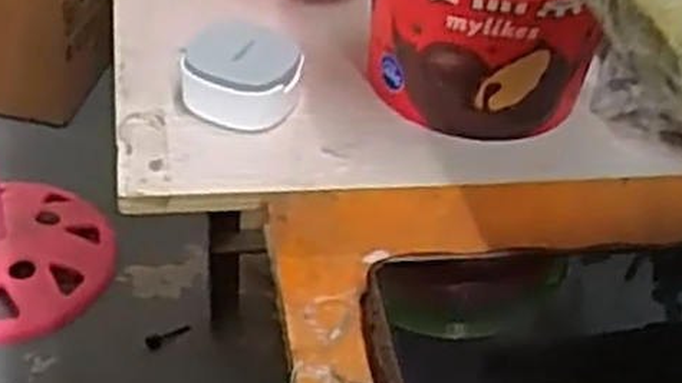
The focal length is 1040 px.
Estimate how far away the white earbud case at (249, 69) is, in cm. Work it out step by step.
Opposite edges: (179, 76), (302, 76)
True size ≈ 6.0 cm
Apparent size = 302 − 179 = 123 px
Distance from the camera = focal length × true size / apparent size = 1040 × 6.0 / 123 = 50.7 cm
